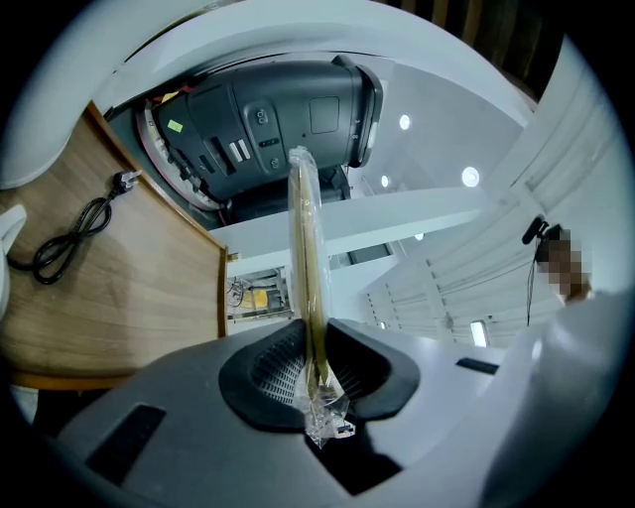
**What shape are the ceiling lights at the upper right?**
Round.

**Pixel (384, 297) is how far from the camera? Round it.**
375 cm.

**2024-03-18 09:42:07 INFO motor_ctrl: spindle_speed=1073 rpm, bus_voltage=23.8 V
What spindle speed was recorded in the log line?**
1073 rpm.

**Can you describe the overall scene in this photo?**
This is a wide-angle indoor view with dark, curved edges, showing a bright white room with ceiling lights. A long object in clear plastic wrapping is held in the middle, with a wood-grain surface and a black cable to the left and a large dark grey case-like object above. A person with a blurred face is partly visible at the right.

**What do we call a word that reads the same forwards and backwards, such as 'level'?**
A word that reads the same in both directions is called a palindrome.

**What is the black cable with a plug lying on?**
The black cable is lying on a wood-grain surface.

**So how far away from us is the spot at (306, 238) in this picture? Round it.**
11 cm.

